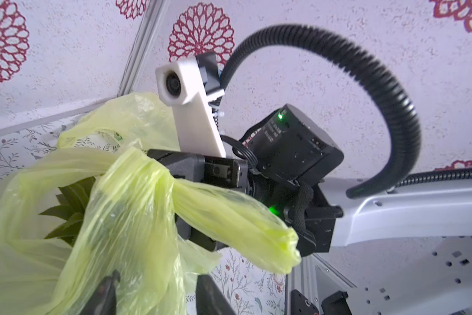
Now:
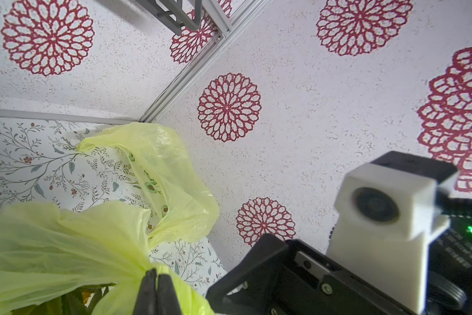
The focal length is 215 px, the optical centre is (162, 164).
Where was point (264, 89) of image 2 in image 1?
[231, 9]
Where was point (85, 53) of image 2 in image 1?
[26, 45]
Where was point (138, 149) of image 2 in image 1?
[122, 125]
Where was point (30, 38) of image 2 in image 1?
out of view
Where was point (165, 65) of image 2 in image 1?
[119, 27]
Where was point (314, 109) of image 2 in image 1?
[290, 8]
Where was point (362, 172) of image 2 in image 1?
moved
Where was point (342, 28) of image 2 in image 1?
out of view
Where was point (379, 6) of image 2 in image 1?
out of view
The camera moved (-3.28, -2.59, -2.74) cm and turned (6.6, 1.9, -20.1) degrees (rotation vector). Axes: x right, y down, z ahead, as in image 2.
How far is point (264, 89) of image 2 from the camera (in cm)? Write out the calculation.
In image 1: (231, 9)
Lens distortion: small, but non-square pixels can throw off triangulation
Depth by eye ≈ 64.9 cm
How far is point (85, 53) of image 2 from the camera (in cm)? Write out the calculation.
In image 1: (26, 45)
Lens distortion: small, but non-square pixels can throw off triangulation
Depth by eye ≈ 48.0 cm
